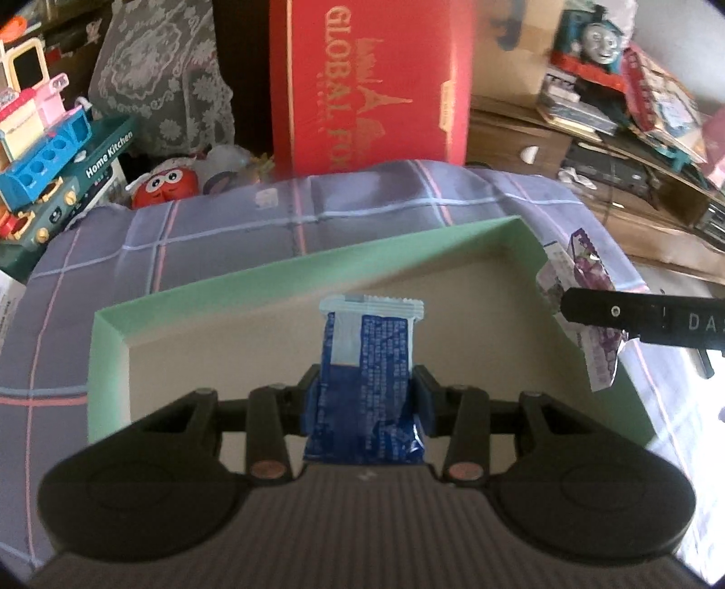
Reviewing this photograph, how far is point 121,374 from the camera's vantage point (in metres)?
0.21

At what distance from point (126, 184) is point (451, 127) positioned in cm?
80.4

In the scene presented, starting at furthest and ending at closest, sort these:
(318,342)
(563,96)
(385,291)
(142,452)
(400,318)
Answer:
(563,96) > (385,291) > (318,342) > (400,318) > (142,452)

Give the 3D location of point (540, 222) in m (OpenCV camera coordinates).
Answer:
(0.214, -0.084, 0.368)

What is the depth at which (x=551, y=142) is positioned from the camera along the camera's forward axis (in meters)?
0.62

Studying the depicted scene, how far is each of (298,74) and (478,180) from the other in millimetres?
324

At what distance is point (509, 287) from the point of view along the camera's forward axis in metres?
0.30

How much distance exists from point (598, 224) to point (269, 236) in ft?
1.49

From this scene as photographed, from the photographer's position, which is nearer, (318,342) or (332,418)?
(332,418)

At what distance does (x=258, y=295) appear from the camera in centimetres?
25.3

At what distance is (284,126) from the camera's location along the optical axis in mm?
502

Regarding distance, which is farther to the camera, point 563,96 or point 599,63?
point 563,96

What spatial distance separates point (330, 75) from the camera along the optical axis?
453 mm

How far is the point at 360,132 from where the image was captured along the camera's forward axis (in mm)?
514

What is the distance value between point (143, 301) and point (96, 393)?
8.0cm

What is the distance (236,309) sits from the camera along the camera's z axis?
0.25 m

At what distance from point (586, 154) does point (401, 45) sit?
604 mm

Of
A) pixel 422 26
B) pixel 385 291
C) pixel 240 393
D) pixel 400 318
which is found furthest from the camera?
pixel 422 26

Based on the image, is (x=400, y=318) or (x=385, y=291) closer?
(x=400, y=318)

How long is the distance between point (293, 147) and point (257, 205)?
0.697 feet

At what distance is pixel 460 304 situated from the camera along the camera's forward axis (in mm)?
286

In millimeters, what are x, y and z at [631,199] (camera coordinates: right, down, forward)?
(809, -279, 762)

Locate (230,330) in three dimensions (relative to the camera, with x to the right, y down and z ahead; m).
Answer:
(-0.109, 0.031, 0.254)
